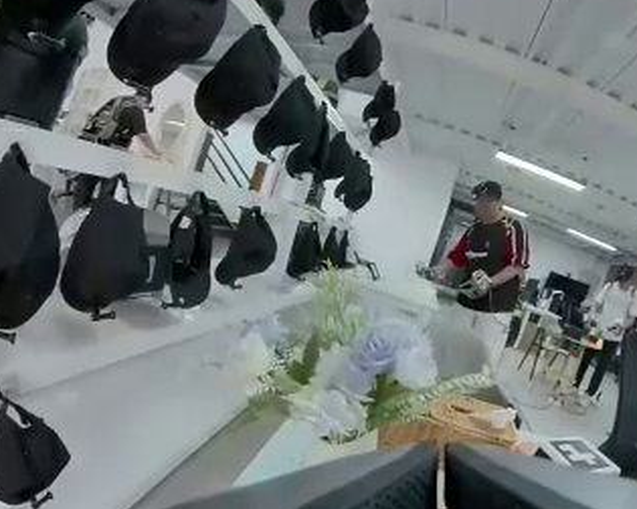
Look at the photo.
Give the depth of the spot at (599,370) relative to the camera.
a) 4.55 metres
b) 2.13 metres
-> b)
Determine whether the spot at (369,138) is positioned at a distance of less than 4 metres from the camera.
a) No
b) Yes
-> b)
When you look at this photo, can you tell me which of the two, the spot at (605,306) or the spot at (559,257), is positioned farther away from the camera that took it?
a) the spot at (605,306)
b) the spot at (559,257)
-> b)
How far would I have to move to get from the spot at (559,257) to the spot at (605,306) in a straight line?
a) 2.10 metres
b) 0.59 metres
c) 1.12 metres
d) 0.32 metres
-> a)
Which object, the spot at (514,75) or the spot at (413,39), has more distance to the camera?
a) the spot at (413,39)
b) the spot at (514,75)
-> a)
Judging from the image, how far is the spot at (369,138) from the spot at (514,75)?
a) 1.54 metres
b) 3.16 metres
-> a)
